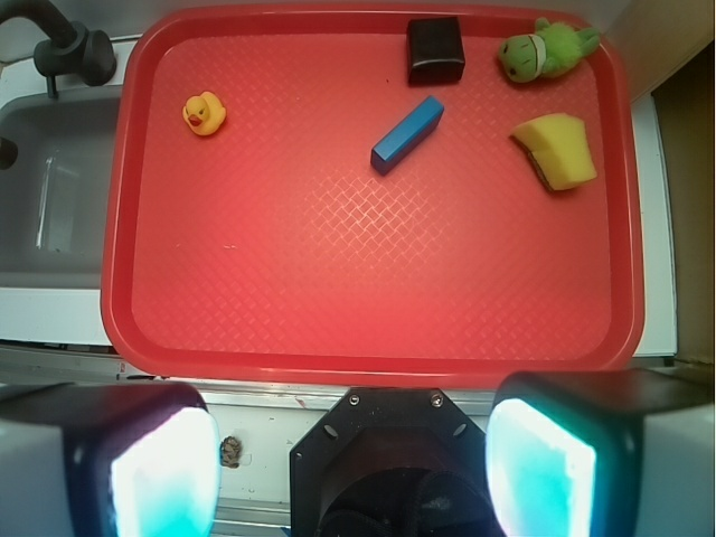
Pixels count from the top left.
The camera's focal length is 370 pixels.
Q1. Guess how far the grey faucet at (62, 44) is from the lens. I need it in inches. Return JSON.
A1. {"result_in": 10.8}

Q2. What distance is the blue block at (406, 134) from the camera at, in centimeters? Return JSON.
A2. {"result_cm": 26.2}

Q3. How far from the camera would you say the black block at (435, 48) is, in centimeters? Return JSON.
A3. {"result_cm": 27.5}

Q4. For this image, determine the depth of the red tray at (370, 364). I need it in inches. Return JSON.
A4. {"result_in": 10.7}

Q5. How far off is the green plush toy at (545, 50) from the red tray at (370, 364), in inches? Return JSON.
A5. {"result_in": 10.6}

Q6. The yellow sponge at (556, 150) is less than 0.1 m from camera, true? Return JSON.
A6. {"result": false}

